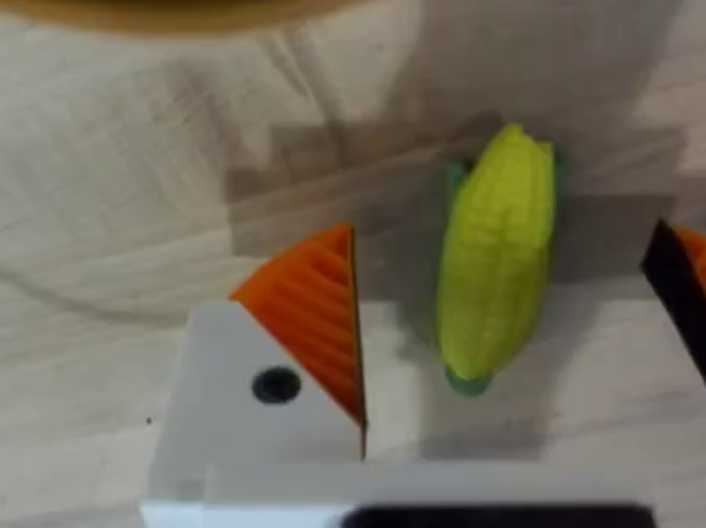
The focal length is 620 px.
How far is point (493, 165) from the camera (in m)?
0.16
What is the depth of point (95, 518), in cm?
27.0
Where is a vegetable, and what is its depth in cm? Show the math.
Position in the image: (496, 256)
Opposite edges: (441, 253), (548, 266)
Span in the image = √((548 − 441)² + (266 − 253)²) = 108 px
Actual span ≈ 3.0 cm
Depth = focal length × actual span ÷ span in the image = 620 × 3.0 ÷ 108 = 17.2 cm
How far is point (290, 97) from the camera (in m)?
0.18
